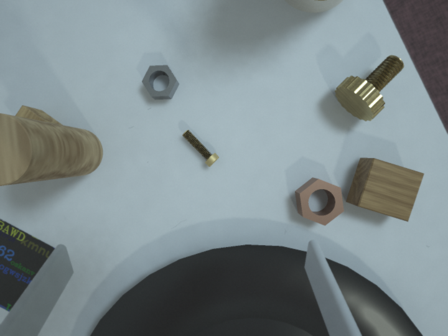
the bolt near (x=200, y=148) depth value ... 7.4 inches.
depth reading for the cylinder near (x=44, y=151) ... 5.3 inches.
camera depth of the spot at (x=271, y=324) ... 7.7 inches.
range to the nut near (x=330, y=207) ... 7.4 inches.
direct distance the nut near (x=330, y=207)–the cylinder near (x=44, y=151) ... 6.4 inches.
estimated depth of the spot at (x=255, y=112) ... 7.6 inches.
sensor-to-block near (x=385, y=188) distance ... 6.9 inches.
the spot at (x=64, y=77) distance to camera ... 7.7 inches.
